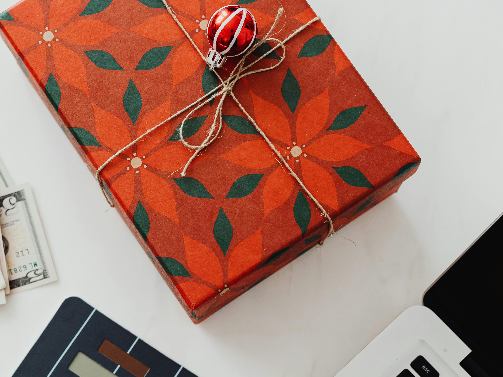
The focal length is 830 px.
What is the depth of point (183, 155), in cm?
45.5
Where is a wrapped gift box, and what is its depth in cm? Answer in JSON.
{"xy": [164, 75], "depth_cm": 46.1}
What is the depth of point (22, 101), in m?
0.523
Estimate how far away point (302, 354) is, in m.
0.512
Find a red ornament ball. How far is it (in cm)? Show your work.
Position in the image: (230, 33)
Edge pixels: (211, 67), (244, 8)
Apparent size = √((244 - 211)² + (67 - 8)²) = 68 px
Real size ≈ 3.5 cm
Distance = focal length · real size / apparent size = 830 · 3.5 / 68 = 42.7 cm
